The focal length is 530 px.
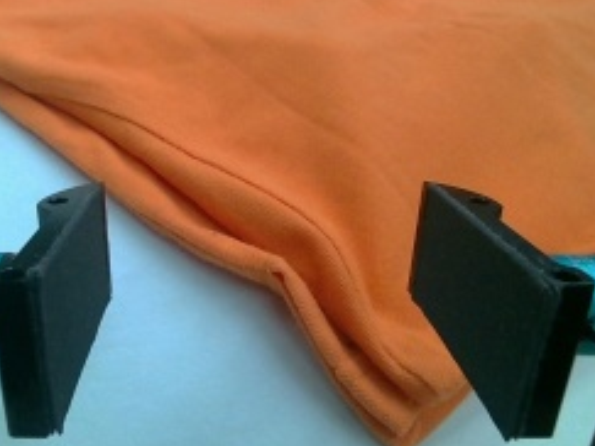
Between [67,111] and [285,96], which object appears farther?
[285,96]

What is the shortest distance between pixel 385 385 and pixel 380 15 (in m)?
0.203

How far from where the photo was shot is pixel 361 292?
0.543 ft

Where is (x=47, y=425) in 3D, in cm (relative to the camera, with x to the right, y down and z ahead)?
(-3.6, 2.9, 7.3)

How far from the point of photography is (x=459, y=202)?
0.100m

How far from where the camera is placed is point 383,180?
7.78 inches

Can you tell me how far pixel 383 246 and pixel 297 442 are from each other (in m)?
0.070

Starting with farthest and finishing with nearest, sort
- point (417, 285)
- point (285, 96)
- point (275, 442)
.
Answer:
point (285, 96) > point (275, 442) > point (417, 285)

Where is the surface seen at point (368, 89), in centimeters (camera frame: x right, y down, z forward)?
(2.8, -5.5, 22.5)

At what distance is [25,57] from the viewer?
7.67 inches

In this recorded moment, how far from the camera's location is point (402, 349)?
15.8 centimetres

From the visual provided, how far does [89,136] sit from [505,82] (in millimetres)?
186

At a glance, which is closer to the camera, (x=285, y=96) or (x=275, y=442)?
(x=275, y=442)

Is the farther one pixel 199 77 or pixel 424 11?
pixel 424 11

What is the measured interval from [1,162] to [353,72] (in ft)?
0.476

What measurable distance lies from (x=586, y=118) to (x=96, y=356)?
231mm

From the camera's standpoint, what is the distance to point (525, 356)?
8.1 cm

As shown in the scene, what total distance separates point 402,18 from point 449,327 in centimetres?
22.4

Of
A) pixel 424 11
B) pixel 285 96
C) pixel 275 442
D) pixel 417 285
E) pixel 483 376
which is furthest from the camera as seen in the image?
pixel 424 11

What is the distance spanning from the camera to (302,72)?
22.2cm

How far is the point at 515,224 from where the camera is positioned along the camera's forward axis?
0.211 metres

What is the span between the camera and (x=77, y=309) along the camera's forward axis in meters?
0.083

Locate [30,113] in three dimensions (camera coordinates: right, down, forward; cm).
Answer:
(-10.2, -4.2, 19.0)
